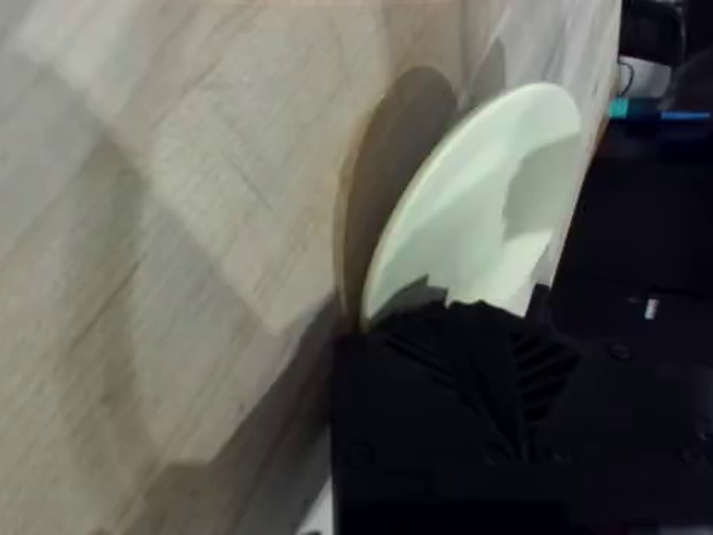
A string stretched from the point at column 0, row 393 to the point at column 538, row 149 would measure 17.0 cm.
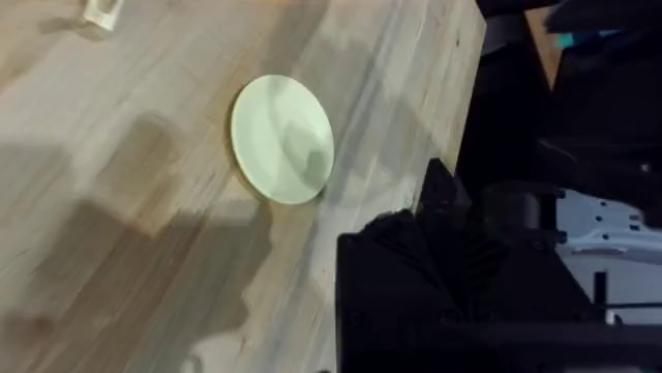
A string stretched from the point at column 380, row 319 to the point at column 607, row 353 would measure 6.3 cm.
